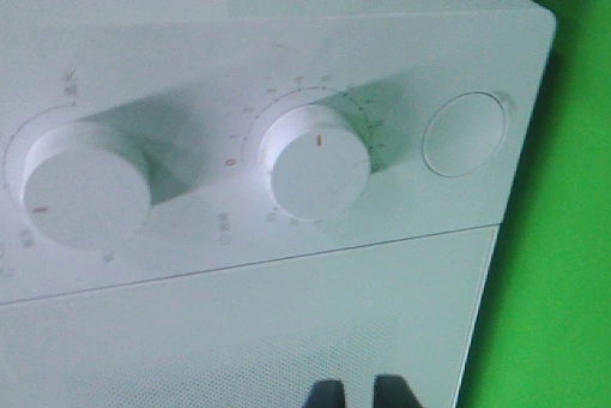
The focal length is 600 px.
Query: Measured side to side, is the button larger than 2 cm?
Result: yes
